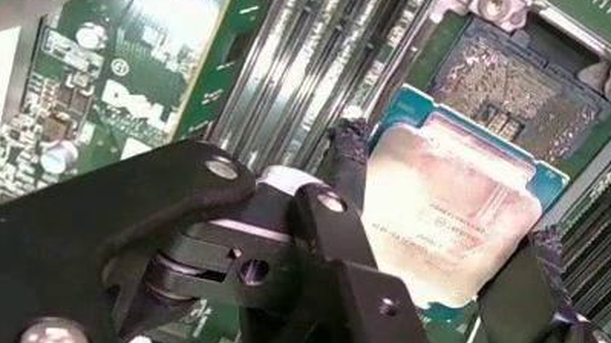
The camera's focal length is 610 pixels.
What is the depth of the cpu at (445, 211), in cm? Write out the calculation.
Actual size ≈ 4.2 cm
Opposite edges: (368, 165), (512, 252)
Size in pixels = sqrt((512 - 368)^2 + (252 - 165)^2) = 168 px
Distance from the camera = focal length * actual size / size in pixels = 610 * 4.2 / 168 = 15.2 cm
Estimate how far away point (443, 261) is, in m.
0.152
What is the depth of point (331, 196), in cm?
11.4
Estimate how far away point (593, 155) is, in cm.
19.5
